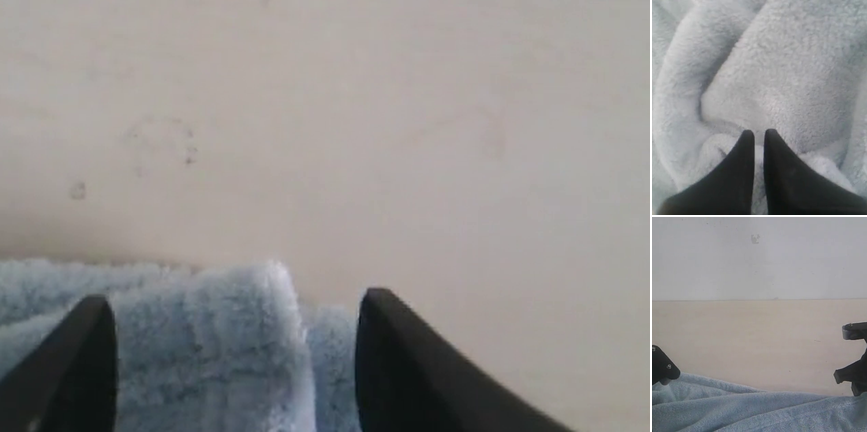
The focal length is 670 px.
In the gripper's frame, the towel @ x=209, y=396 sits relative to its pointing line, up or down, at 2 cm down.
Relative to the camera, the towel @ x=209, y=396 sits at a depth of 14 cm.
